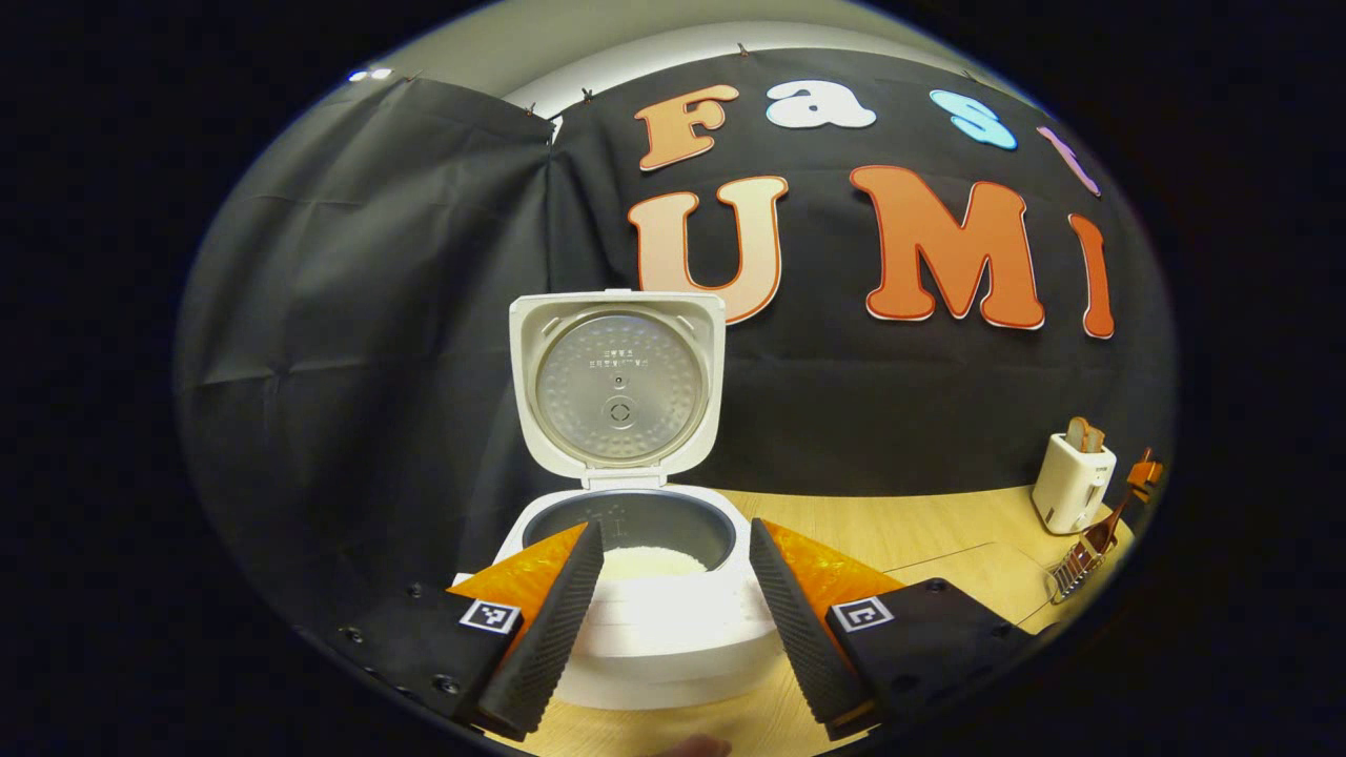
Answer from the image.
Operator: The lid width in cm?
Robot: approx. 24 centimeters
